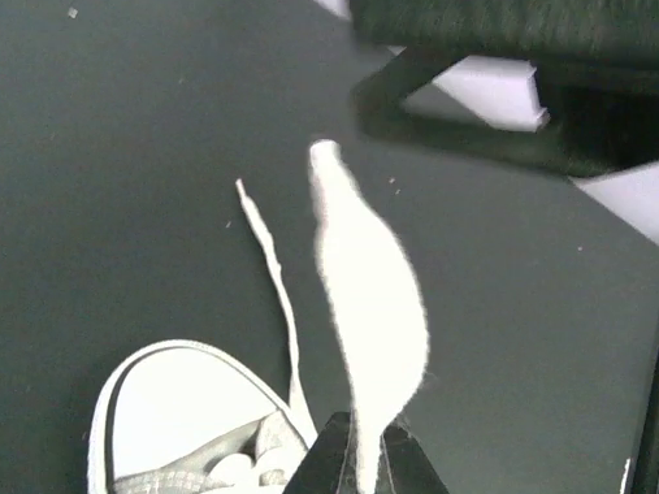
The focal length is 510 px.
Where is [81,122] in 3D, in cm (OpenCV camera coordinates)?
(-17.2, -8.6, 36.5)

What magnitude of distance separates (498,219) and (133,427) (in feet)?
1.195

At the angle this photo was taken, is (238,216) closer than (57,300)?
No

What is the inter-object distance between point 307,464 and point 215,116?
0.389 m

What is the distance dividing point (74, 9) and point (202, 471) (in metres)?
0.428

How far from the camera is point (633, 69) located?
6.8 cm

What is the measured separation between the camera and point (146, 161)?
36.2cm

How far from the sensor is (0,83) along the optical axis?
36.4 centimetres

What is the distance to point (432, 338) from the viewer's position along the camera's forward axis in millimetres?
340

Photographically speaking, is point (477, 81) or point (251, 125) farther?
point (477, 81)

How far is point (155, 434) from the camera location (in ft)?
0.667

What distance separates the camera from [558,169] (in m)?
0.145

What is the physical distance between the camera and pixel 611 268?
477 millimetres

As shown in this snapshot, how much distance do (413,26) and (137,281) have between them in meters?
0.259

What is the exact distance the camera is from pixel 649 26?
0.209 feet

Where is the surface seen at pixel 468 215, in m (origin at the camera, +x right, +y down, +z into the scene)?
(0.126, -0.029, 0.453)

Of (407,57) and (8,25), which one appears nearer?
(407,57)
